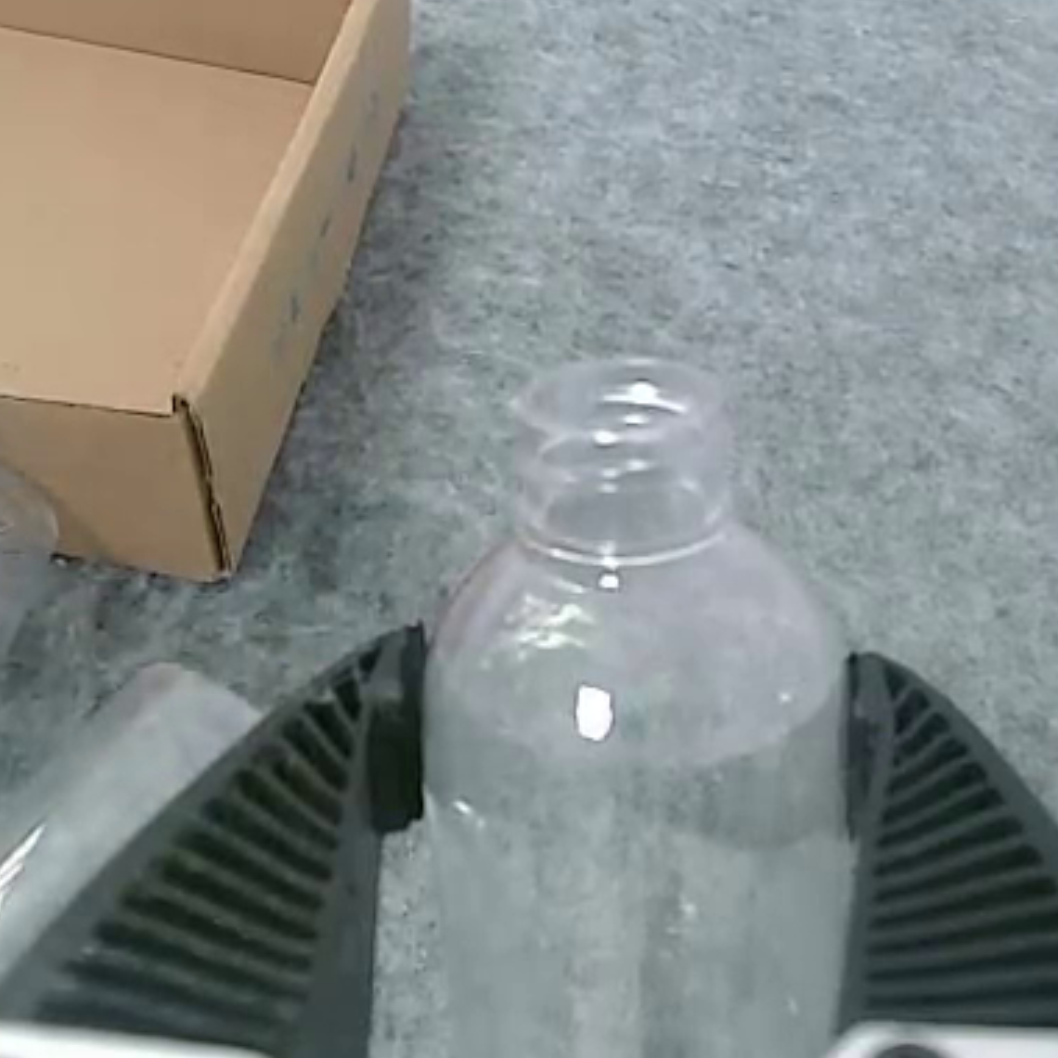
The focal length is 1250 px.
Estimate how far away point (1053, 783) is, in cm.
24.2
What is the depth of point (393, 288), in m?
0.297
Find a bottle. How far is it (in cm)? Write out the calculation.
Pixel: (638, 675)
Opposite edges: (427, 726), (842, 726)
Size in the image = 842 - 427 = 415 px
Physical size ~ 4.2 cm
Distance = focal length * physical size / size in the image = 1250 * 4.2 / 415 = 12.7 cm
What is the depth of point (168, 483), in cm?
21.6
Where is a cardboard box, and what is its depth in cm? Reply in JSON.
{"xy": [57, 118], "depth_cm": 31.7}
